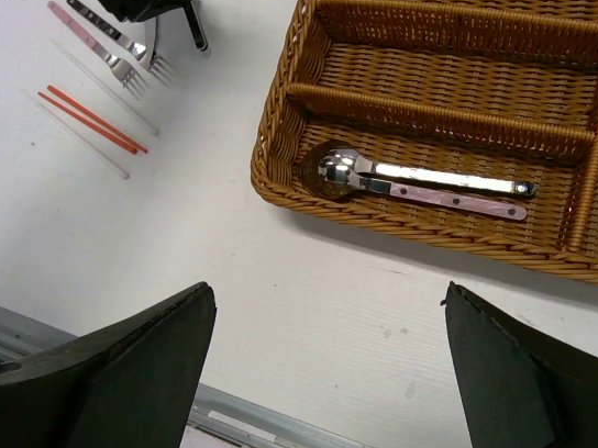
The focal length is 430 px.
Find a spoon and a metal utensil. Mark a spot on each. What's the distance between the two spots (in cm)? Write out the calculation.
Spoon: at (331, 178), depth ≈ 40.1 cm
Metal utensil: at (333, 147), depth ≈ 40.6 cm
Offset across the image ≈ 3.0 cm
Depth offset = 40.6 − 40.1 = 0.5 cm
Straight-line distance = √(offset across the image² + depth offset²) = √(3.0² + 0.5²) = 3.0 cm
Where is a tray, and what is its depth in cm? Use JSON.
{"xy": [541, 79], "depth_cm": 36.9}
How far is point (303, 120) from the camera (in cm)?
41.3
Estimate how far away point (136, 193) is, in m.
0.487
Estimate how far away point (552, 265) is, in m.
0.295
